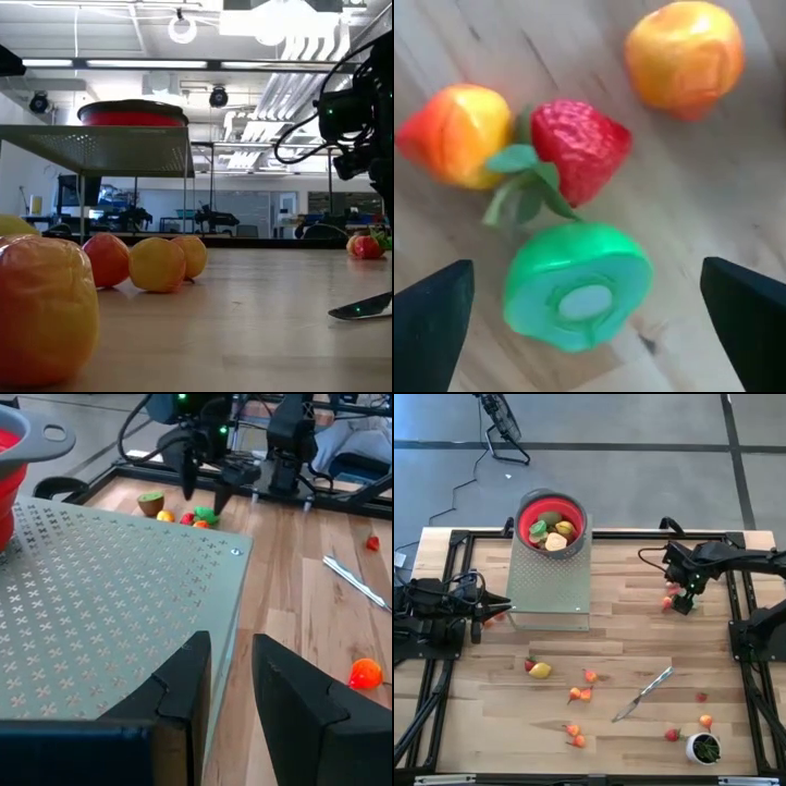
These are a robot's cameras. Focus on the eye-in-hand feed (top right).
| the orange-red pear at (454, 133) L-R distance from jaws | Left 4 centimetres. |
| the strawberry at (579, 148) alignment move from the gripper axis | Left 1 centimetre, up 4 centimetres. |
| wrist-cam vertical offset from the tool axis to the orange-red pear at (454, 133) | Up 4 centimetres. |
